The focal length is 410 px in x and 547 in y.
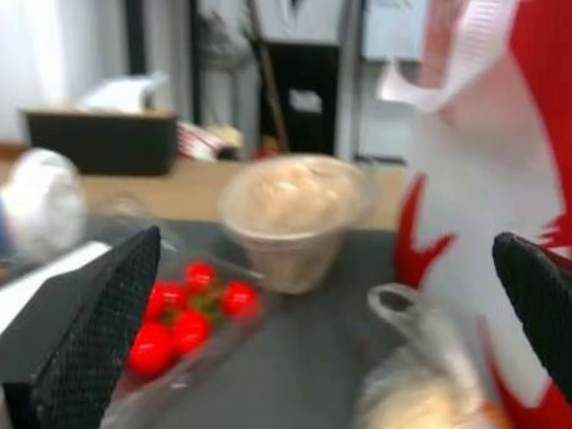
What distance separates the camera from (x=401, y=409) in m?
0.211

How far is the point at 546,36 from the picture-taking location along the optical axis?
19.9 centimetres

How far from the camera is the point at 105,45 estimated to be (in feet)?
2.717

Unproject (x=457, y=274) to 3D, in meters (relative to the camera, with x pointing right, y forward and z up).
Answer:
(0.122, 0.287, -0.032)

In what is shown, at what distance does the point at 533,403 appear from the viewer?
0.744 ft

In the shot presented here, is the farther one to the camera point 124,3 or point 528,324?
point 124,3

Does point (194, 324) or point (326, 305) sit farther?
point (326, 305)

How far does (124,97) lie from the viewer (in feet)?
2.294

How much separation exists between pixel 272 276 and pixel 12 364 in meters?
0.309

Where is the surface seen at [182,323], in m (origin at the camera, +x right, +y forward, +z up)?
(-0.077, 0.300, -0.060)

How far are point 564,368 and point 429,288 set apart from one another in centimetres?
25.1

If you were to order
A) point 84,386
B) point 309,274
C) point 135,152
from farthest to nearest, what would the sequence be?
point 135,152 > point 309,274 > point 84,386

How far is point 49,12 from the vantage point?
0.679 metres

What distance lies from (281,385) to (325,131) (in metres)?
2.460

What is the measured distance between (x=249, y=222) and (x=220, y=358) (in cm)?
12.8

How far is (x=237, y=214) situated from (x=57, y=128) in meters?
0.394

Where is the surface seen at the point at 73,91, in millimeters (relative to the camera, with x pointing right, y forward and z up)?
(-390, 745, 169)

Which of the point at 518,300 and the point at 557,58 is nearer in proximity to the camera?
the point at 518,300

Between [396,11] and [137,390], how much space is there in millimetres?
2413

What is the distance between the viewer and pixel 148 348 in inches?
11.16

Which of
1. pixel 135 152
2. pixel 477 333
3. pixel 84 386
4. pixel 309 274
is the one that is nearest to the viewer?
pixel 84 386

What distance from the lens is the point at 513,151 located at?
0.224 meters

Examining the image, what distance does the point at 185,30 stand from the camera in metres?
1.268
